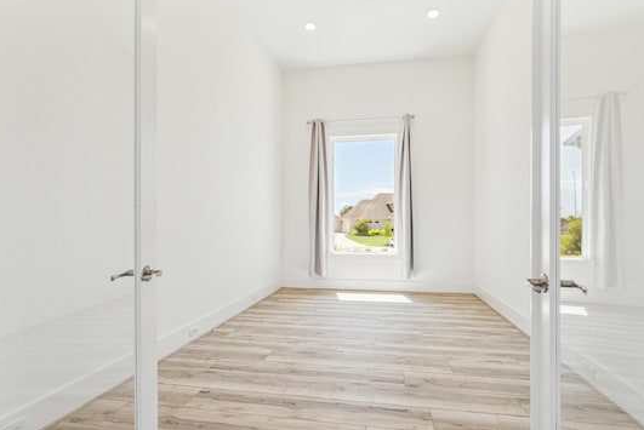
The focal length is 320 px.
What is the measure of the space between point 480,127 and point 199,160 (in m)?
3.45

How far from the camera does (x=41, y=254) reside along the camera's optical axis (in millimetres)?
1057

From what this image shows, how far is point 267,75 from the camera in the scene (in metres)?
4.49

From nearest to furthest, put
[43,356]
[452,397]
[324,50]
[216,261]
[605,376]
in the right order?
[605,376] < [43,356] < [452,397] < [216,261] < [324,50]

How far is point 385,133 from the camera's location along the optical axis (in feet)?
15.7

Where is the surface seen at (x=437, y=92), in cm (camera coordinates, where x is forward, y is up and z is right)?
(461, 174, 166)

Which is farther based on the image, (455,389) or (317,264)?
(317,264)

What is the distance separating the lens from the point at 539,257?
1.08 metres

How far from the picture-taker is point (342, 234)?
5025mm

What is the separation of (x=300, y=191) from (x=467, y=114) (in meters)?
2.66

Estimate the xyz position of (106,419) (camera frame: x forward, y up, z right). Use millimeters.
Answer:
(1103, -694, -726)

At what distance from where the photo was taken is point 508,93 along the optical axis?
3.23 meters

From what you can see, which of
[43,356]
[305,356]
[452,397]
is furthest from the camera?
[305,356]

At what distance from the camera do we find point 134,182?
47.0 inches

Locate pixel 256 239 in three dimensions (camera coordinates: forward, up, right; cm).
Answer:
(410, -31, -81)

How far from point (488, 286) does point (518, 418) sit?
8.38ft

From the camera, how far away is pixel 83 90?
121cm

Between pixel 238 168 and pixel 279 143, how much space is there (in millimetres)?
1474

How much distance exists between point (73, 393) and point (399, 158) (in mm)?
4338

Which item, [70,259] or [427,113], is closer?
[70,259]

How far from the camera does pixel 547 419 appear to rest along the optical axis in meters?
0.98

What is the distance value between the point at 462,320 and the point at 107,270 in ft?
10.3

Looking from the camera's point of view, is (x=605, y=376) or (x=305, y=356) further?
(x=305, y=356)
